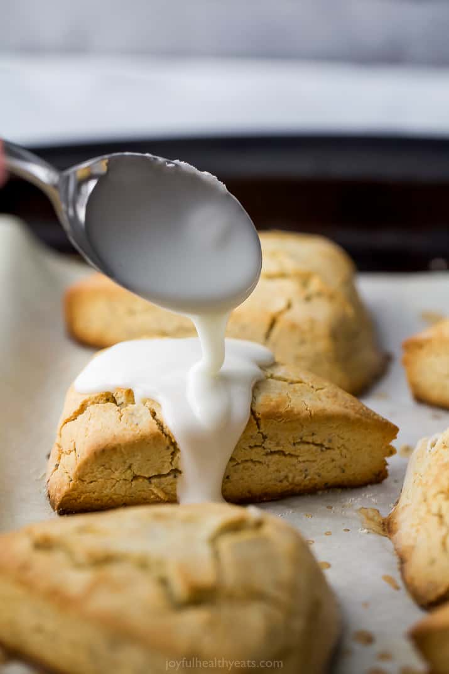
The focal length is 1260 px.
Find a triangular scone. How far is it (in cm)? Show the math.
Location: (257, 468)
Endpoints: (49, 459), (394, 432)
Size in the image = √((394 - 49)² + (459 - 432)²) = 346 px
True size ≈ 8.5 cm
Depth = focal length × true size / size in the image = 1260 × 8.5 / 346 = 31.0 cm
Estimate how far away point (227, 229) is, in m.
0.295
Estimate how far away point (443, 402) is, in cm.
35.5
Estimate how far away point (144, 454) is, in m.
0.300
